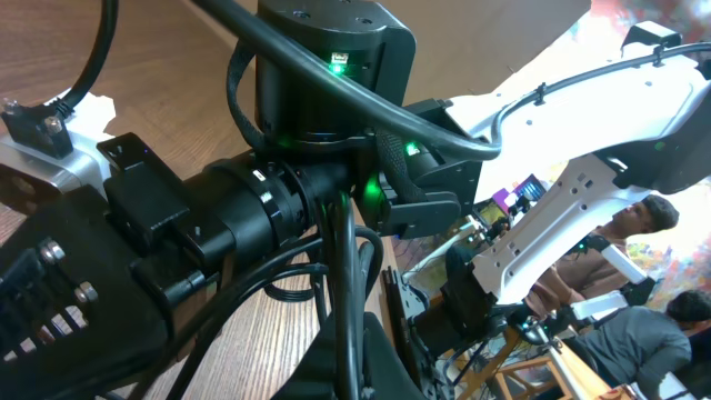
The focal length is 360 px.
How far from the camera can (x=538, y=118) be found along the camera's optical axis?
0.23m

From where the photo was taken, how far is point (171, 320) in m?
0.12

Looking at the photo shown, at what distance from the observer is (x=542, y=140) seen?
0.24 metres

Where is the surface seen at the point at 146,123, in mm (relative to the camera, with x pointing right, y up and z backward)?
(-232, 85, -394)

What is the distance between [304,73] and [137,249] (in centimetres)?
8.3

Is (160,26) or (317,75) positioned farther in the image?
(160,26)

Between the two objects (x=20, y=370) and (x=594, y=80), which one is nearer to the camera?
(x=20, y=370)

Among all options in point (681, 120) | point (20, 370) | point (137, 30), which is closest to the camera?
point (20, 370)

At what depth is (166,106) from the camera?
17.62 inches

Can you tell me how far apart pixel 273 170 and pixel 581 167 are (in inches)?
13.14

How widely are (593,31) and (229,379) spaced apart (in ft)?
9.16

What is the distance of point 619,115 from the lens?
248 mm

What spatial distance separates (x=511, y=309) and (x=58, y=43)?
0.59 m

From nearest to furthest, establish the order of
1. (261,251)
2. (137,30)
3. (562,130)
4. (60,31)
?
(261,251)
(562,130)
(60,31)
(137,30)

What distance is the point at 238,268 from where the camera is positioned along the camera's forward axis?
0.452 ft

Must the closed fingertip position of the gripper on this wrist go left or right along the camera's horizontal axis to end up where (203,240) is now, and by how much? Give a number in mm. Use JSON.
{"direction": "left", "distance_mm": 51}

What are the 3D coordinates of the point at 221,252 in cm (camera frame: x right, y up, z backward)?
(-4.8, -1.8, -12.7)

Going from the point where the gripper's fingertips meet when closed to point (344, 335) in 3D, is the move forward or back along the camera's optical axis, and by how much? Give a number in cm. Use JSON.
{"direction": "back", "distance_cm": 2.2}

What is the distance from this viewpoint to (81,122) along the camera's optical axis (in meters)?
0.17

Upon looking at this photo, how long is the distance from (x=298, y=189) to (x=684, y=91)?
0.28 m

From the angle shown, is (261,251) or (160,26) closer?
(261,251)

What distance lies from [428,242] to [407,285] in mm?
1711

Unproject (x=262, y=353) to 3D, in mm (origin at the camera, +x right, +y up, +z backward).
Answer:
(-82, -133, -313)

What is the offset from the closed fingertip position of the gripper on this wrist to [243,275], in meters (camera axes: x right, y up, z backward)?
(-0.041, 0.006, -0.039)

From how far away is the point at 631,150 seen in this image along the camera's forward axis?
12.65 inches

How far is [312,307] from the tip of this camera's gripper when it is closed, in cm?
33.2

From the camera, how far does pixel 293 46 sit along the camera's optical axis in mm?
106
